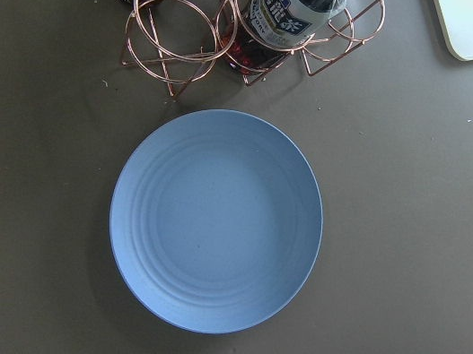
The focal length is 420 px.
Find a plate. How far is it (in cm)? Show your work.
Pixel: (216, 216)
Opposite edges: (216, 110), (216, 332)
Size in pixels = 332 - 110 = 222 px
Actual size ~ 22.3 cm
Distance = focal length * actual size / size in pixels = 420 * 22.3 / 222 = 42.2 cm
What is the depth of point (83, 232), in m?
0.386
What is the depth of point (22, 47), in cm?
38.5
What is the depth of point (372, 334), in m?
0.511
